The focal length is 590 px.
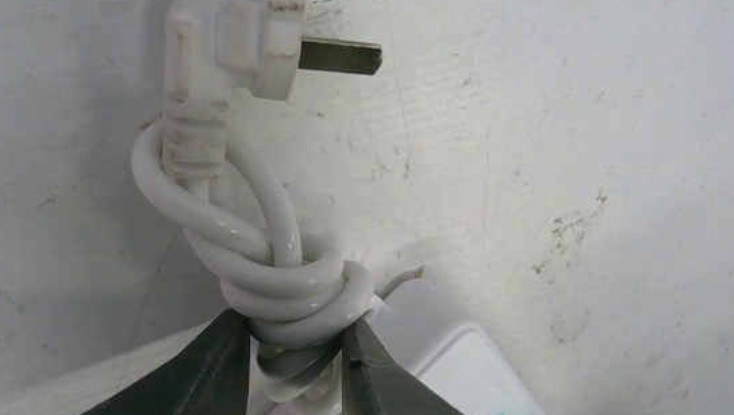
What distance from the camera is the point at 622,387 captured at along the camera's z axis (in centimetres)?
29.6

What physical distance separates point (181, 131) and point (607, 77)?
142 millimetres

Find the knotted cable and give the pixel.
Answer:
(285, 280)

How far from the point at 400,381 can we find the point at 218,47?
0.068 m

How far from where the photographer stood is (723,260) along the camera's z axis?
294mm

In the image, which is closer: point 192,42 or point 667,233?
point 192,42

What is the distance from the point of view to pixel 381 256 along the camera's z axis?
175mm

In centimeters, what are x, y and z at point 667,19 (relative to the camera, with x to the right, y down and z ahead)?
(9.5, -5.9, 20.0)

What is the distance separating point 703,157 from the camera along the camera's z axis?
246 millimetres

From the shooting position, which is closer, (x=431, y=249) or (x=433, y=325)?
(x=433, y=325)

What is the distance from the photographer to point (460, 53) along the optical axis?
0.528 ft

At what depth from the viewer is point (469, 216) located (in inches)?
7.40

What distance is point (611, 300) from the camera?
255 mm

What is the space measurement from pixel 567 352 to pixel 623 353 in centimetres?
4.6

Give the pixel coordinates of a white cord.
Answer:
(285, 230)

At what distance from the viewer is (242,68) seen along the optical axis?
0.109 meters

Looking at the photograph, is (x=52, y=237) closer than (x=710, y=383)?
Yes

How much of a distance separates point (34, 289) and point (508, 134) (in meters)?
0.137

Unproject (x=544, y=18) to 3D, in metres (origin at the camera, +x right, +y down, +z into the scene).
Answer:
(0.049, -0.052, 0.172)
